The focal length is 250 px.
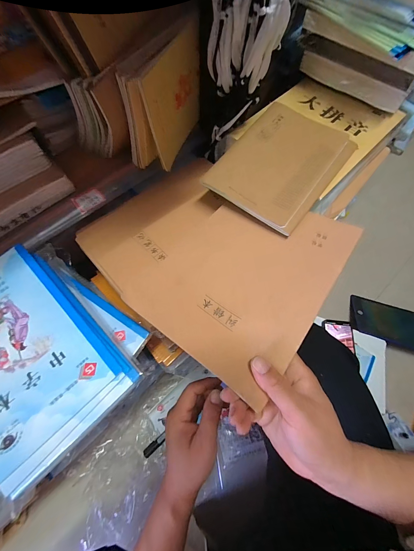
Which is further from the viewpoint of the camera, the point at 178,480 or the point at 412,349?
the point at 412,349

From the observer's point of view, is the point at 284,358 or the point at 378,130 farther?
the point at 378,130

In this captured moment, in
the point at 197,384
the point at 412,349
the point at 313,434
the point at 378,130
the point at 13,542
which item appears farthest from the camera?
the point at 412,349

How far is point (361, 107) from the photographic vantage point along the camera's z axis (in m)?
0.411

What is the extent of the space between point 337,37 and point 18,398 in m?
0.588

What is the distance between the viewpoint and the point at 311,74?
421mm

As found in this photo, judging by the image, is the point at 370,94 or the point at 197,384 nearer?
the point at 197,384

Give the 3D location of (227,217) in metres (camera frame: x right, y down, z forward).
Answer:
(0.030, -0.083, 0.353)

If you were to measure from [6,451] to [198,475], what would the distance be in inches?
7.49

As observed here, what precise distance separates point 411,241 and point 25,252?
3.582 feet

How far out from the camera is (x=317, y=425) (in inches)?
8.27

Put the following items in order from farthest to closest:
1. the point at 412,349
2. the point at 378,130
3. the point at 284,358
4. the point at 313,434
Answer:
the point at 412,349, the point at 378,130, the point at 284,358, the point at 313,434

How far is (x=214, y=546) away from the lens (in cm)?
50.1

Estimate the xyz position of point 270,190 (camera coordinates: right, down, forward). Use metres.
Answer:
(0.087, -0.116, 0.334)

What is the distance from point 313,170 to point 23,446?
453 millimetres

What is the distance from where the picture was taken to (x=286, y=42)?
449 millimetres

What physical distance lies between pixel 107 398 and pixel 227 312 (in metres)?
0.151

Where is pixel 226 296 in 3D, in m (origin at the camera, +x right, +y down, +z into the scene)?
(0.023, 0.024, 0.288)

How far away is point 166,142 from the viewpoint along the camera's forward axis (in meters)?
0.343

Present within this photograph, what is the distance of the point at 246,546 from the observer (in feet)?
1.671

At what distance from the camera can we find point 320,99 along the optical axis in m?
0.419

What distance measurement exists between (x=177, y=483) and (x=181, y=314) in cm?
19.0

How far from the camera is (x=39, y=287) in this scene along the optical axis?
280mm
